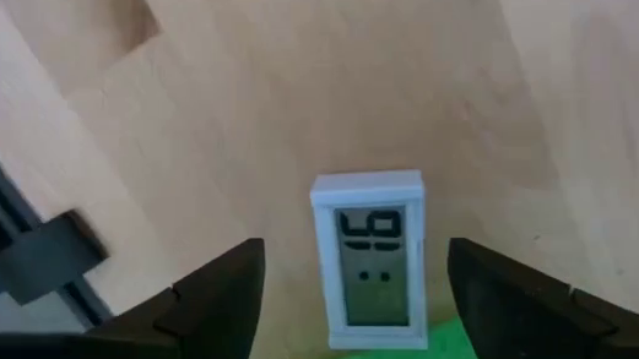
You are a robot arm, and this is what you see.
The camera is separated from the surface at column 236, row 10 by 12.4 centimeters.
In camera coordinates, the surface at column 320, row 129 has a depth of 13.4 centimeters.
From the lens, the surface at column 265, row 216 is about 14.8 centimeters away.
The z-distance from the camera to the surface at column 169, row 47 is 13.1 centimeters.
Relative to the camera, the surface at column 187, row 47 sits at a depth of 13.0 centimeters.
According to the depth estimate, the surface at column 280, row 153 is 13.9 centimeters from the camera.
